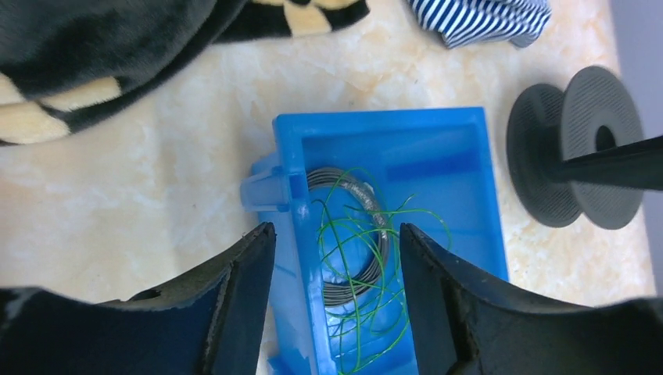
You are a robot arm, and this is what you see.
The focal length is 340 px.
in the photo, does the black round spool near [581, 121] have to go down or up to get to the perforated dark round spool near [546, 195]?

down

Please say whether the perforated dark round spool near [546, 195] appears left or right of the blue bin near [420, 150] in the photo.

right

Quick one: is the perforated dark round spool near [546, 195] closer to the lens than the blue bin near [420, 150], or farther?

farther

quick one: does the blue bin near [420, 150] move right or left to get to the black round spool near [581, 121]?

right

